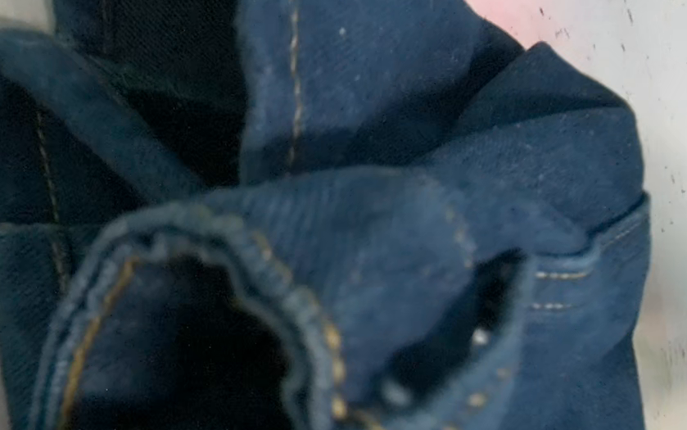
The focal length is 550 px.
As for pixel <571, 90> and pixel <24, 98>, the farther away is pixel <571, 90>.
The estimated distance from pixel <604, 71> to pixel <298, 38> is 306 millimetres.
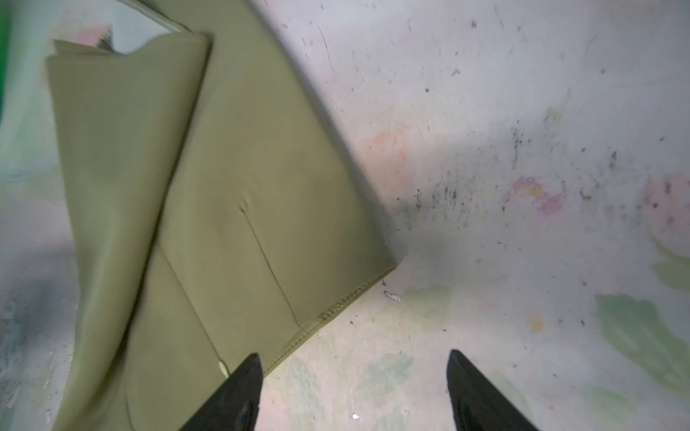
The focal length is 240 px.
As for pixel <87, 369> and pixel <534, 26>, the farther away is pixel <87, 369>.
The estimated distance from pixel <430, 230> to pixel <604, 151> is 105 millimetres.
